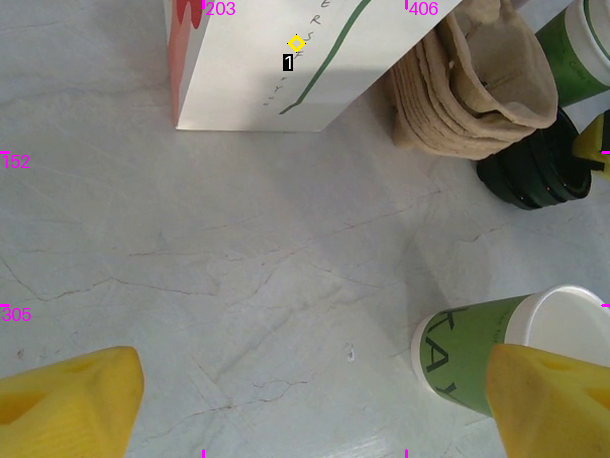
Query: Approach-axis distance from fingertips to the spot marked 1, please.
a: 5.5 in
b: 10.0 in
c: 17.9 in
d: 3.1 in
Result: a: 5.5 in
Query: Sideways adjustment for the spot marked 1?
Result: Left 0.3 in
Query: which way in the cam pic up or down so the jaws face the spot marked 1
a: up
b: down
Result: a: up
